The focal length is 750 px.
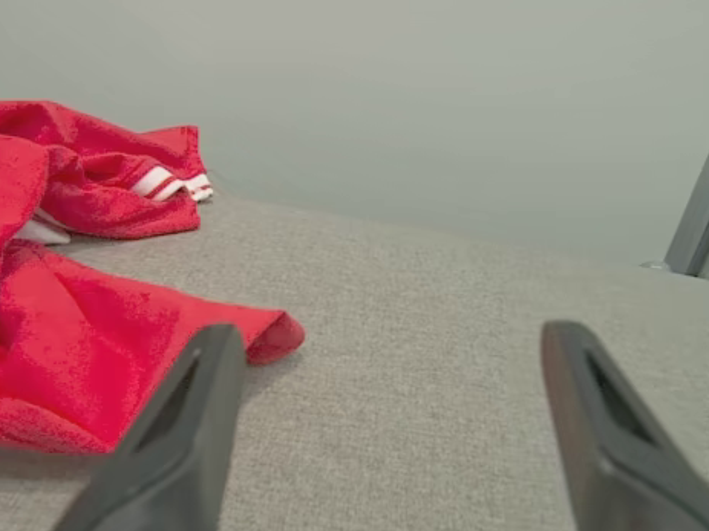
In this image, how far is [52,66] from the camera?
0.72 m

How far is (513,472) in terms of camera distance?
0.27m

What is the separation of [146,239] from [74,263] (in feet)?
0.22

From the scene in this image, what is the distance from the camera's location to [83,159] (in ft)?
1.23

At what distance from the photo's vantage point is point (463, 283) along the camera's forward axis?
1.274 ft

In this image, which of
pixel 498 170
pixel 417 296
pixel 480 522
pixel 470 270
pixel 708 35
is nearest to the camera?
pixel 480 522

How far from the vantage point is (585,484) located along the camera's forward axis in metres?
0.08

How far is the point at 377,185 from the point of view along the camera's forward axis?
74.3 centimetres

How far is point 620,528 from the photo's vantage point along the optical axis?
75 millimetres

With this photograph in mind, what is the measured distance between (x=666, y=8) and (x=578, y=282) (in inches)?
13.75

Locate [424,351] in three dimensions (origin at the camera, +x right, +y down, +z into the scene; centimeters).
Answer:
(3.0, 3.7, 32.4)

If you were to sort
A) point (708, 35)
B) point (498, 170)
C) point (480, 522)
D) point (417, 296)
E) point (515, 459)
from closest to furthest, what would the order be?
point (480, 522) → point (515, 459) → point (417, 296) → point (708, 35) → point (498, 170)

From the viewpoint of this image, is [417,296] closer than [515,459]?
No

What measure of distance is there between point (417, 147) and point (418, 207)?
0.06m

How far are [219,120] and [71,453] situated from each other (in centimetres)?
51.7

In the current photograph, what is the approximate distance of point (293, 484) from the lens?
0.818 feet

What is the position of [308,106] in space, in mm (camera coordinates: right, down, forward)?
(-42, -147, 709)

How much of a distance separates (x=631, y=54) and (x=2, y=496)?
601mm

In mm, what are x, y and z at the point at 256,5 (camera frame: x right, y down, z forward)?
(-85, -227, 667)

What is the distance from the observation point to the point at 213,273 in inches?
14.21

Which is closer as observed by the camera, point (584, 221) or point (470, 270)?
point (470, 270)

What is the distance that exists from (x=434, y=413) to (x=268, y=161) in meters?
0.49

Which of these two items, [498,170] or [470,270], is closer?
[470,270]
